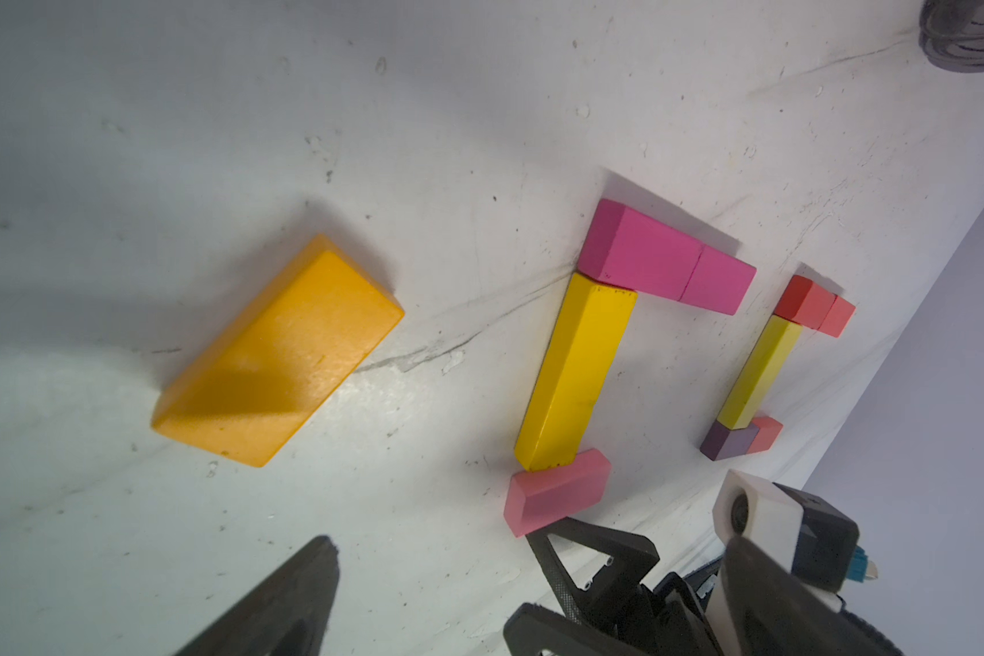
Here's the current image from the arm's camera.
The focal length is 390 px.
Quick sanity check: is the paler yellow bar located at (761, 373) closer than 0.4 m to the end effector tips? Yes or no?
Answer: Yes
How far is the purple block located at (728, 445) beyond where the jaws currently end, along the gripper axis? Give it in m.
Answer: Approximately 0.184 m
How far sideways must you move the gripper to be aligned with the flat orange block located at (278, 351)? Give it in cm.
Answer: 6.7 cm left
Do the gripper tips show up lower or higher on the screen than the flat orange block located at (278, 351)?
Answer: Lower
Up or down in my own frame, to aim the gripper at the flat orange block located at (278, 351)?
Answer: Up
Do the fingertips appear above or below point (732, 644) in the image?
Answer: Above
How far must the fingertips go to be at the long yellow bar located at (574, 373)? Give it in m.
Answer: Approximately 0.087 m
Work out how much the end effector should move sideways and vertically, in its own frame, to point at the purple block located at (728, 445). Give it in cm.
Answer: 15.9 cm right, 12.7 cm down
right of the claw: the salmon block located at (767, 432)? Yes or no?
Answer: Yes
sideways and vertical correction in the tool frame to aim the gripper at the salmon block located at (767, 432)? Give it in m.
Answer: 0.214 m right, 0.143 m down
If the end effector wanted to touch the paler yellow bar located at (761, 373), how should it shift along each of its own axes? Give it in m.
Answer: 0.171 m right, 0.064 m down, 0.186 m forward
